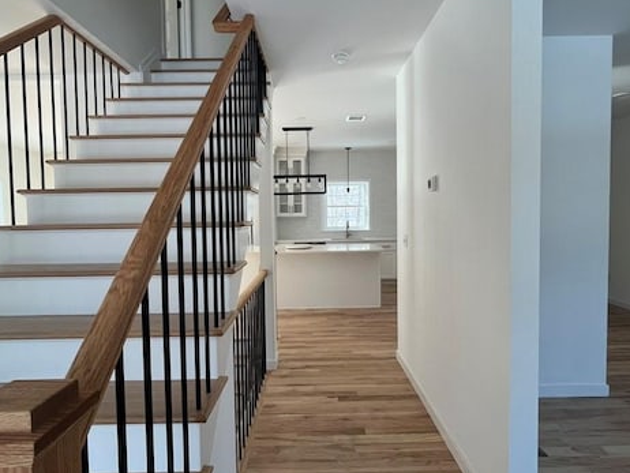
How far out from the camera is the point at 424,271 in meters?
3.12

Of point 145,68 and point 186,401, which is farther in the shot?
point 145,68

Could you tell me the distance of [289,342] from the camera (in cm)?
476

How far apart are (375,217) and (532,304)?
7.02m

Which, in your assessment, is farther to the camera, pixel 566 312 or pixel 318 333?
pixel 318 333

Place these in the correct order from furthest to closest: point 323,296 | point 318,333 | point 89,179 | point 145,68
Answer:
point 323,296
point 318,333
point 145,68
point 89,179

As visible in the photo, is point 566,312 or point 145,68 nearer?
point 566,312

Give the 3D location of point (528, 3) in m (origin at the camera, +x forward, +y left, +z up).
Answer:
(1.62, -0.81, 0.88)

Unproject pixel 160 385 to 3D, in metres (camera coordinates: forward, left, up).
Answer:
(1.60, 0.57, -0.54)

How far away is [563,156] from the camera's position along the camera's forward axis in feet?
10.2

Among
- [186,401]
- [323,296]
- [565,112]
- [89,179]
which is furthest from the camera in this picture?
[323,296]

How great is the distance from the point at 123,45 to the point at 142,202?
1.85m

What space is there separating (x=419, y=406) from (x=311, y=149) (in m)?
6.14

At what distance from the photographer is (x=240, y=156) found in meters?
2.35

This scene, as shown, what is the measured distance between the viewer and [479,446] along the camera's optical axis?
2.10 metres

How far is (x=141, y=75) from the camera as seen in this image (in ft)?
12.3

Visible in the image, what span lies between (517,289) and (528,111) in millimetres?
694

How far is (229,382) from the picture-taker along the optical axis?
6.21 ft

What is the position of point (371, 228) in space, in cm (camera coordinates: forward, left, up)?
(871, -114, 17)

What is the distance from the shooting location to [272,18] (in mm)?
2643

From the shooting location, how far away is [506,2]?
5.49 ft

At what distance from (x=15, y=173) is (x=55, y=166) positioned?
6099 mm

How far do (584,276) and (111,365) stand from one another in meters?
3.35
